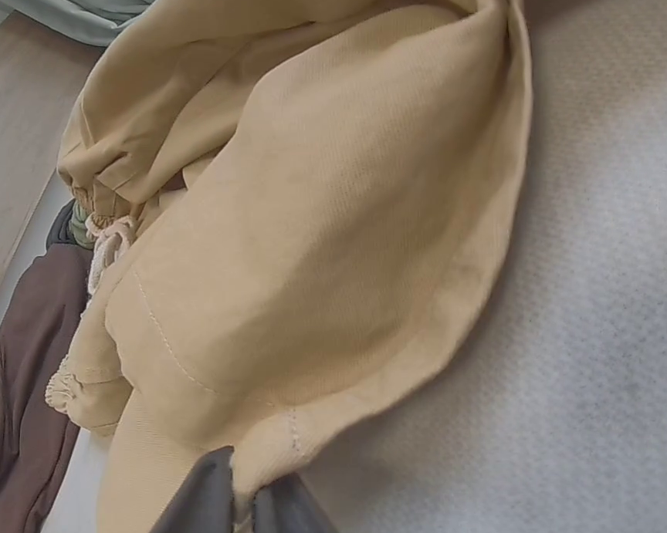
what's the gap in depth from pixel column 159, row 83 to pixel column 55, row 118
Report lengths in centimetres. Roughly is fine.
71cm more distance.
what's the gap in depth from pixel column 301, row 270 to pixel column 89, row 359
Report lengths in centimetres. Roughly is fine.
9cm more distance.
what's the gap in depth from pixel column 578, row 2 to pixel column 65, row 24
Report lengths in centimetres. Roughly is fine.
80cm more distance.
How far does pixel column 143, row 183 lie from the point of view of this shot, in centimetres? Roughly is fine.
I'd say 20cm.
